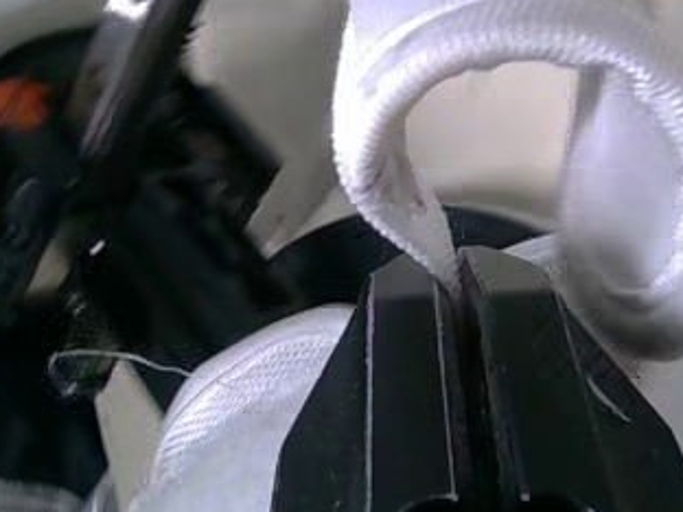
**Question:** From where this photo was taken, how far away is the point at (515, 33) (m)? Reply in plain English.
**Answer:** The point at (515, 33) has a depth from the camera of 0.067 m.

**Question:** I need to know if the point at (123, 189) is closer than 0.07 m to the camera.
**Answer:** nope

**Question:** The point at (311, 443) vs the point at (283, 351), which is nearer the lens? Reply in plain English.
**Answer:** Between the point at (283, 351) and the point at (311, 443), the nearer to the camera turns out to be the point at (311, 443).

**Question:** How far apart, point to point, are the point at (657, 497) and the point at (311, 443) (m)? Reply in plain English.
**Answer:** distance from the point at (657, 497) to the point at (311, 443) is roughly 0.027 m

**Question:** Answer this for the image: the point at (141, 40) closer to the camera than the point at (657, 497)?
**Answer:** nope

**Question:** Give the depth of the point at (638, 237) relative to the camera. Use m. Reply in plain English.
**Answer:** The point at (638, 237) has a depth from the camera of 0.078 m.

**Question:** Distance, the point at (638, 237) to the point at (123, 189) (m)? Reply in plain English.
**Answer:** The Euclidean distance from the point at (638, 237) to the point at (123, 189) measures 0.106 m.

